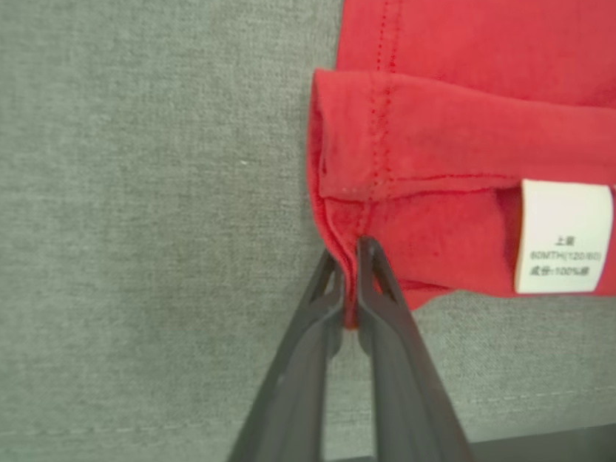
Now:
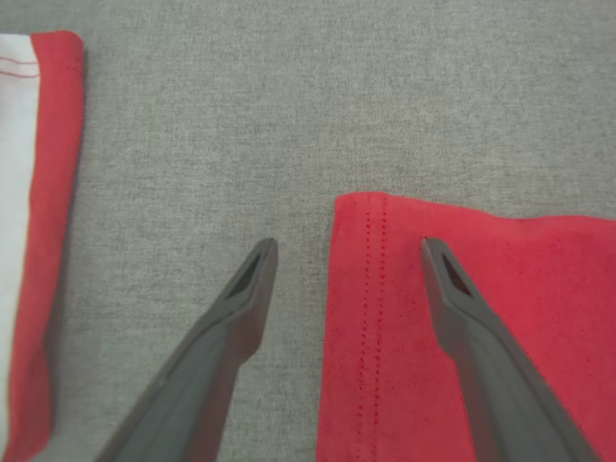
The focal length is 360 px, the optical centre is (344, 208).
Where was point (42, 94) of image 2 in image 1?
out of view
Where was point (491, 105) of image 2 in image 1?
out of view
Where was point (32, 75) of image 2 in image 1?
out of view
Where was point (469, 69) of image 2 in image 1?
out of view
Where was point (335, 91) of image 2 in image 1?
out of view
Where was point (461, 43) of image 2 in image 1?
out of view
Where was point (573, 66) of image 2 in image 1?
out of view
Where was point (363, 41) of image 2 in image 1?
out of view
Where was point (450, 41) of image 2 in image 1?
out of view
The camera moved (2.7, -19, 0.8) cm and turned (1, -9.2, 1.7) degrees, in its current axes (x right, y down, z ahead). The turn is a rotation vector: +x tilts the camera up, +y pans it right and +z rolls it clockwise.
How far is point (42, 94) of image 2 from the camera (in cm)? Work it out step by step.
Match in image 1: out of view, so can't triangulate
Depth ≈ 12.5 cm
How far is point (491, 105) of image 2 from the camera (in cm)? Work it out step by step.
Match in image 1: out of view, so can't triangulate
Depth ≈ 13.1 cm
